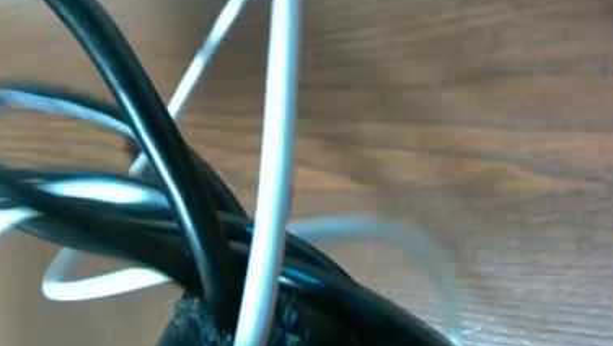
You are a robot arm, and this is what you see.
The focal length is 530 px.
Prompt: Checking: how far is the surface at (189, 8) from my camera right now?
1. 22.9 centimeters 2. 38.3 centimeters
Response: 2

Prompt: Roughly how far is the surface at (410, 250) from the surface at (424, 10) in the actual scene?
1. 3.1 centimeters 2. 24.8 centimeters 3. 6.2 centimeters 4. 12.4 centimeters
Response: 4

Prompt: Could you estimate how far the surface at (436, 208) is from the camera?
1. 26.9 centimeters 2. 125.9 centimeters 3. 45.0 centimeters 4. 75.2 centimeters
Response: 1

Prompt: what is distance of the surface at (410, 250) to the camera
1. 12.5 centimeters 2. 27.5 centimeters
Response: 2

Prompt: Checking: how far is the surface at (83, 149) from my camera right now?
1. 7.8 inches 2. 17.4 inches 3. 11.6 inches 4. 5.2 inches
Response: 2

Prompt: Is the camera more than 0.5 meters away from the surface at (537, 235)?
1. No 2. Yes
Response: 1

